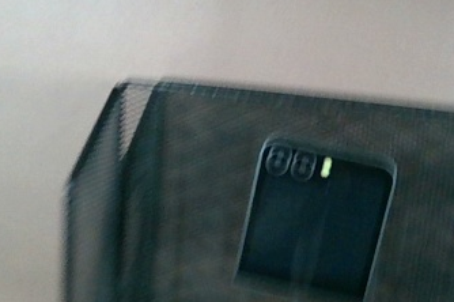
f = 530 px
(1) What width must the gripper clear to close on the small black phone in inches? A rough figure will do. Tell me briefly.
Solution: The small black phone is approximately 3 in in width.
